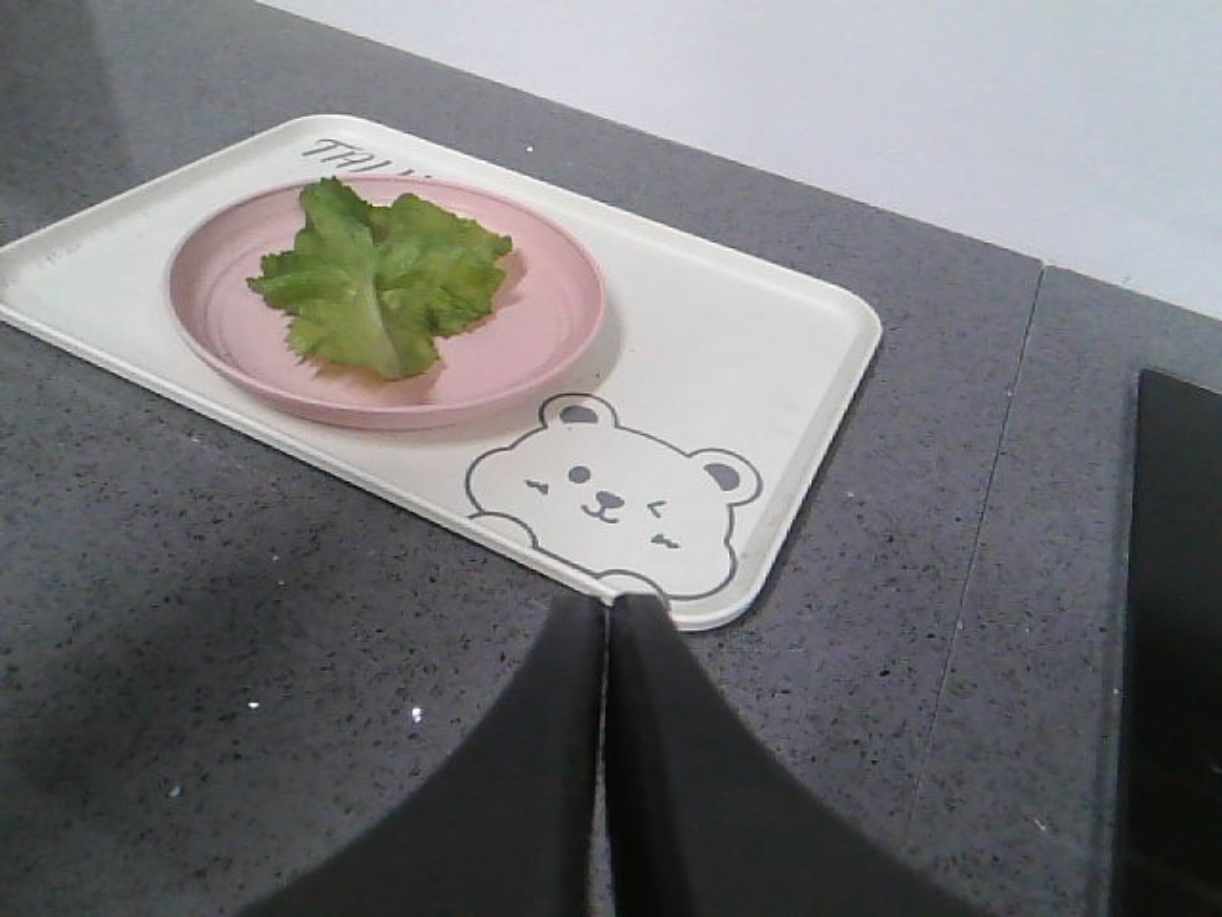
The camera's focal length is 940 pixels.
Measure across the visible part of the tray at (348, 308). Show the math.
True size ~ 37.9 cm
Opposite edges: (81, 212), (812, 476)
Apparent size = sqrt((812 - 81)**2 + (476 - 212)**2) = 777 px
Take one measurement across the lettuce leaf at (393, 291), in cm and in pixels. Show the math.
True size ~ 9.8 cm
Opposite edges: (292, 247), (470, 325)
Apparent size = sqrt((470 - 292)**2 + (325 - 247)**2) = 194 px
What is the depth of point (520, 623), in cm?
33.0
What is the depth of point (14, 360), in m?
0.397
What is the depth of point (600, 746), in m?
0.095
